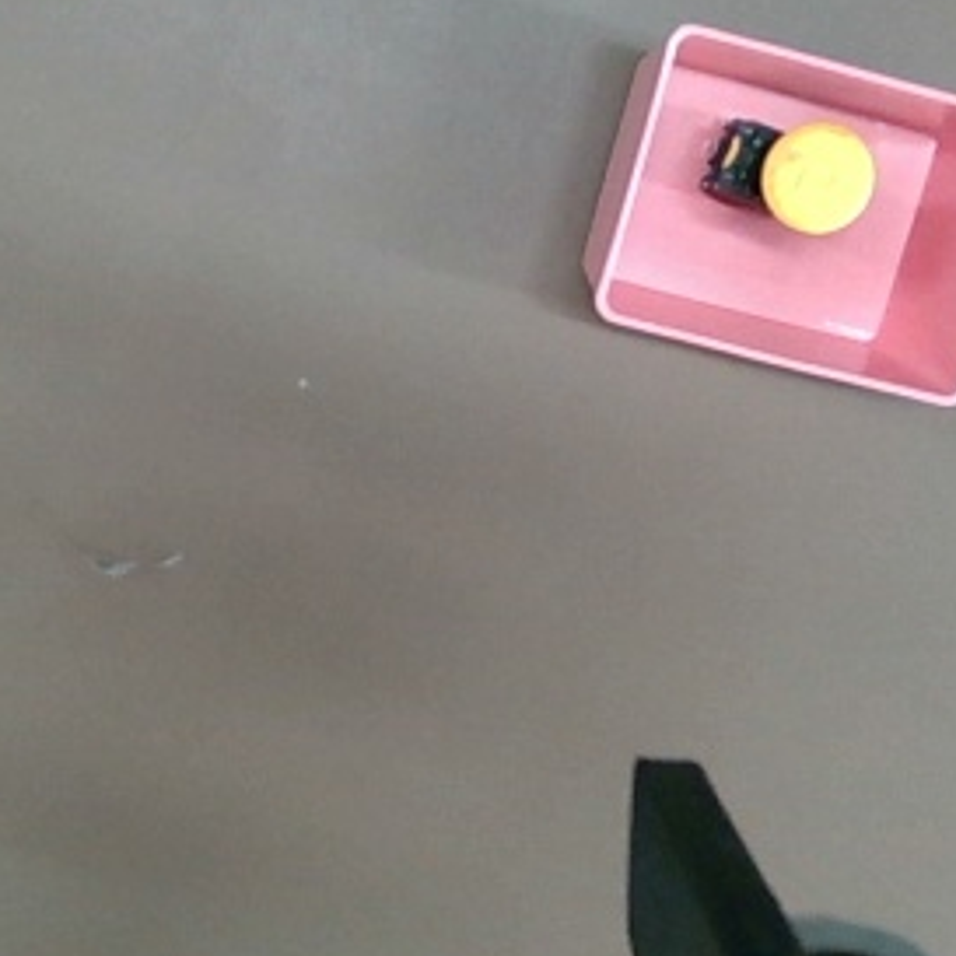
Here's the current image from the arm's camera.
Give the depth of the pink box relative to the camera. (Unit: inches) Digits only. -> 22
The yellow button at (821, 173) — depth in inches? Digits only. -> 18
